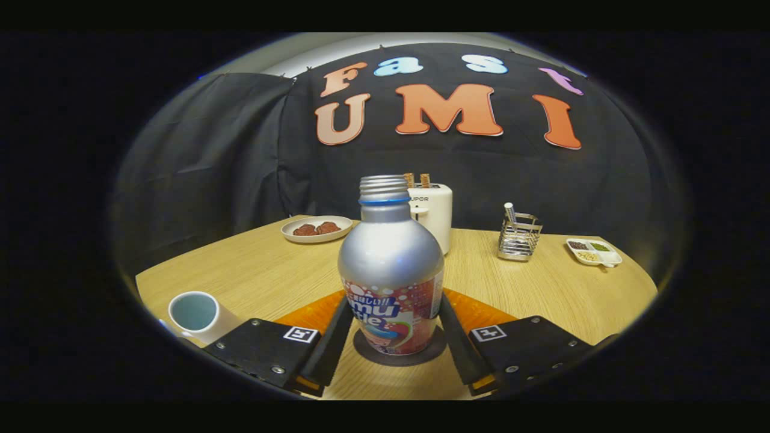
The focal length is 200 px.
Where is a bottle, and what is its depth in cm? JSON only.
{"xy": [391, 270], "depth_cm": 9.6}
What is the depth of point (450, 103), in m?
0.566
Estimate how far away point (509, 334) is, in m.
0.066
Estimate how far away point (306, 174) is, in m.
0.856
